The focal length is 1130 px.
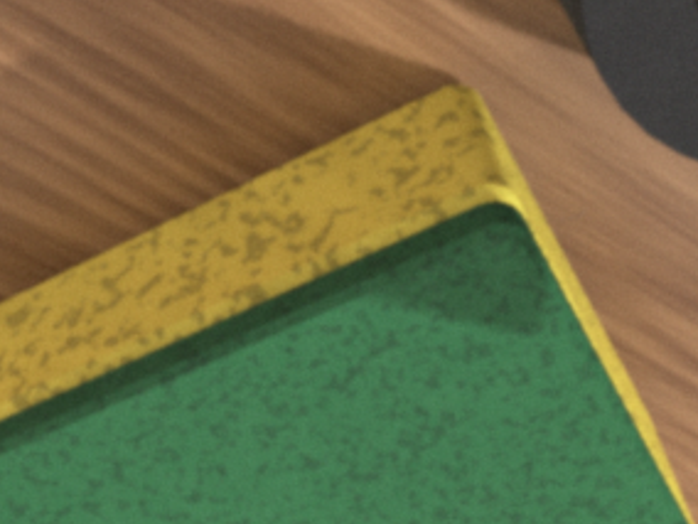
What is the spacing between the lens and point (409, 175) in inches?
5.05

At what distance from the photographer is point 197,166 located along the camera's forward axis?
0.14 m

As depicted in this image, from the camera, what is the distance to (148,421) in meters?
0.13

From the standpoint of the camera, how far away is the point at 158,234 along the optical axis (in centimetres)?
14.6

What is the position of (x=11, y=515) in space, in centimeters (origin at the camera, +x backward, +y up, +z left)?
(-13.6, -3.1, 4.1)

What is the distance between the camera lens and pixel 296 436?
131 mm

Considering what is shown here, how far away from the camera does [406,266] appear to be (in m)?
0.12

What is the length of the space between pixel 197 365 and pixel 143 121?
0.04 m

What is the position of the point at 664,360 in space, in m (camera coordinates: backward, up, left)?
(-0.173, -0.014, -0.046)

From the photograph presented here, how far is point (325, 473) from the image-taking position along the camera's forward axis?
0.444ft

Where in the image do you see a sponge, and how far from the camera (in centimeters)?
(244,473), 13.4 centimeters

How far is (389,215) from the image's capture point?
0.410 feet
